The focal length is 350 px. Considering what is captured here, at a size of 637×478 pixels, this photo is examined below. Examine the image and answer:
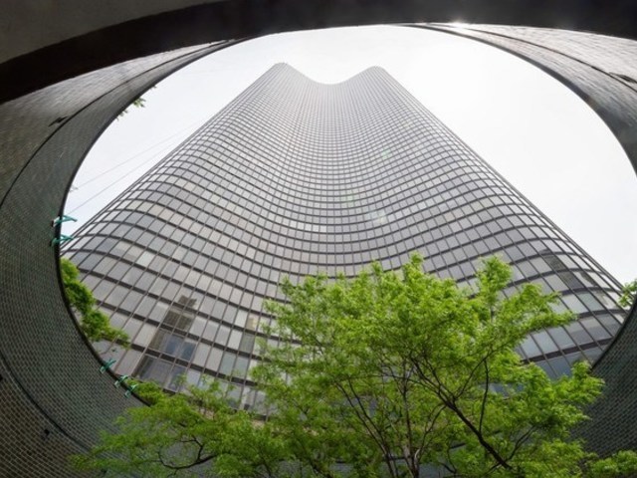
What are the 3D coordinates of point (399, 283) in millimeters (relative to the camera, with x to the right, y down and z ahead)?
(2187, 1194, 9531)

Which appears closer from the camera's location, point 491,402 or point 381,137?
point 491,402

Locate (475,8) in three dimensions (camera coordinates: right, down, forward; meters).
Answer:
(1.05, -1.55, 2.37)

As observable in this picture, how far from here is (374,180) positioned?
5456cm

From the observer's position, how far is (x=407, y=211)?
149ft

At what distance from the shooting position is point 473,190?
42.3 m

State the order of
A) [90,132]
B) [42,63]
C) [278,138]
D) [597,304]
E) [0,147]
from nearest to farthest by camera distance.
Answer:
[42,63] < [0,147] < [90,132] < [597,304] < [278,138]

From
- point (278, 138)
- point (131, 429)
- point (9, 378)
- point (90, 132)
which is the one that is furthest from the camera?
point (278, 138)

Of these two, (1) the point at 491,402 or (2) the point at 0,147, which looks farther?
(1) the point at 491,402

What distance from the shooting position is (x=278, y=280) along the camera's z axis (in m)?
37.6

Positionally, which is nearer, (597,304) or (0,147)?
(0,147)

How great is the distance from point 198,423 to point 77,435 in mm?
5207

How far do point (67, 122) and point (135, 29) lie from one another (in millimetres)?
3968

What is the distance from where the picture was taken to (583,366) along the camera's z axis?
29.3 feet

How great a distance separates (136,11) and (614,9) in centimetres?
285

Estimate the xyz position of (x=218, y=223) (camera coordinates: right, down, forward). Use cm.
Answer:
(-1079, -166, 3812)

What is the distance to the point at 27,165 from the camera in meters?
5.48

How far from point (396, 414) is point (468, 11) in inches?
435

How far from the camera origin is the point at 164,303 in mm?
28188

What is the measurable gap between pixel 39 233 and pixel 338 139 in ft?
232

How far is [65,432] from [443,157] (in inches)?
1958

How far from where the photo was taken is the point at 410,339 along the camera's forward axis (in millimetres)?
8461

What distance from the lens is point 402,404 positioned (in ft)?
34.3
